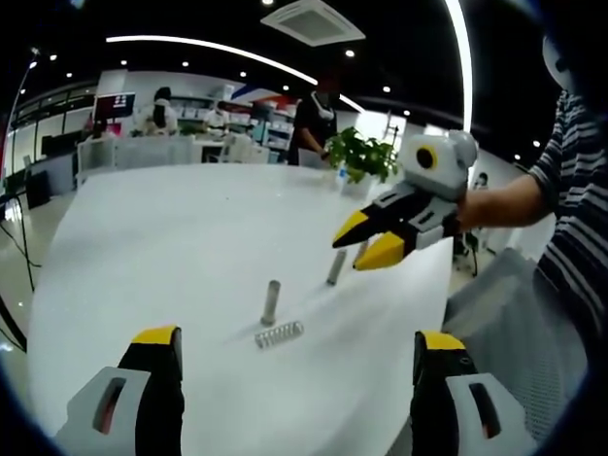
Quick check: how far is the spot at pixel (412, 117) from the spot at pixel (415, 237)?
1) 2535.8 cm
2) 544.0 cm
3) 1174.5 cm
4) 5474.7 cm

2

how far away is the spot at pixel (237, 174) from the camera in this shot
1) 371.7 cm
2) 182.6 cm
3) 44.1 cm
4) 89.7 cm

4

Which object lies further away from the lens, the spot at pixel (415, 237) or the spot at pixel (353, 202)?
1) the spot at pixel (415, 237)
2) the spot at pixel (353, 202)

2

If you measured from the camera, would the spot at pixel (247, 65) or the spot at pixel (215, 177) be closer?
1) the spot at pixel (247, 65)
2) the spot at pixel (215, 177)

2

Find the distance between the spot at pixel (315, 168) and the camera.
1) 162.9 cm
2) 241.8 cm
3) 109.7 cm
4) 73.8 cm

1

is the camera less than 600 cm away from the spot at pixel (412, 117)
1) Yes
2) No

1

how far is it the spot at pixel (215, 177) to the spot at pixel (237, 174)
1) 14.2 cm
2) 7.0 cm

1

